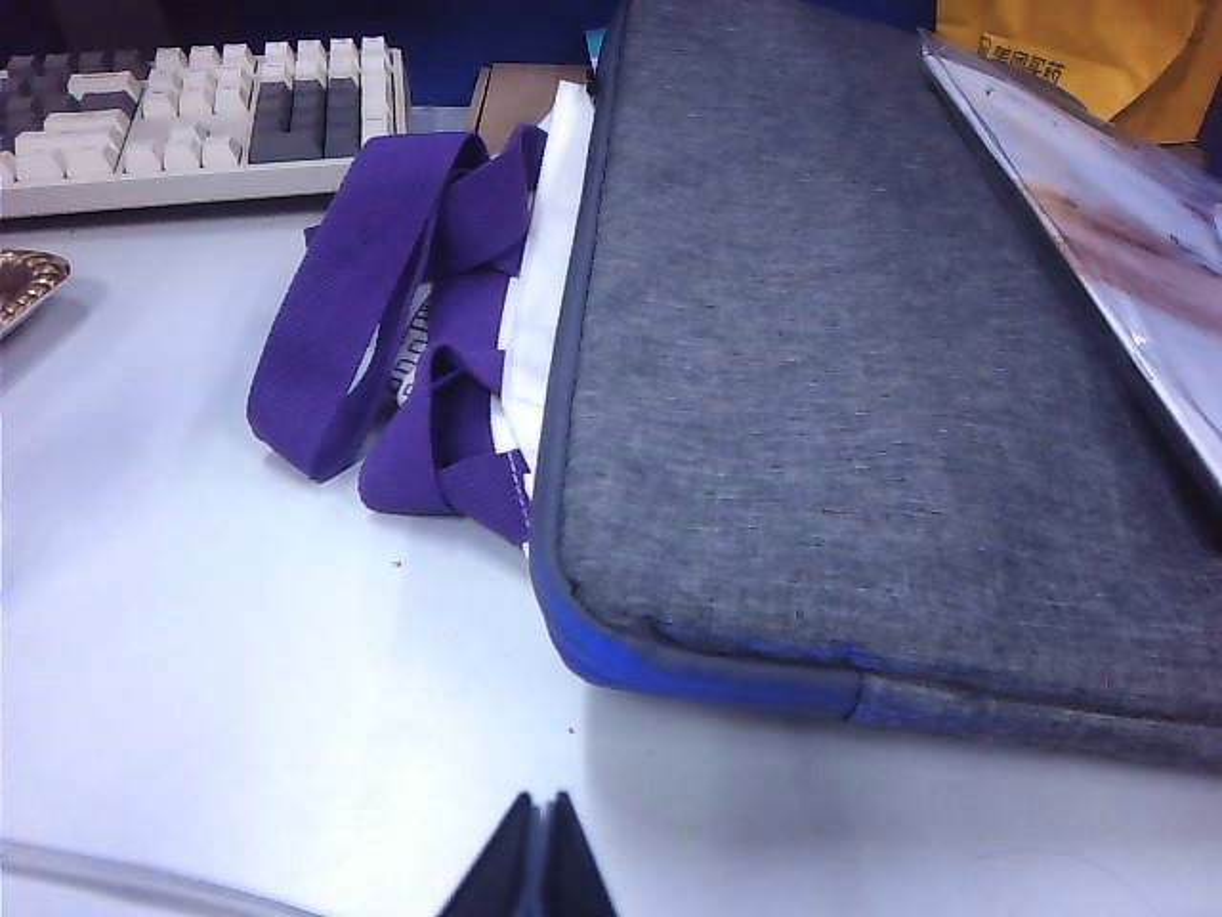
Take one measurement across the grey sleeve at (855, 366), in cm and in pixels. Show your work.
Actual span ≈ 17.1 cm
Opposite edges: (562, 326), (1162, 409)
Span in pixels = √((1162 - 562)² + (409 - 326)²) = 606 px
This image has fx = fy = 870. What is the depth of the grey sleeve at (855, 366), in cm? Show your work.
Distance = focal length × actual span / span in pixels = 870 × 17.1 / 606 = 24.5 cm
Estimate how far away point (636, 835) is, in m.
0.21
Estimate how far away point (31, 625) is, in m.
0.26
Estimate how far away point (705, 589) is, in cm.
19.9
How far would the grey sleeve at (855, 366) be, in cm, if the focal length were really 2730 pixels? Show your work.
Distance = focal length × actual span / span in pixels = 2730 × 17.1 / 606 = 77.0 cm
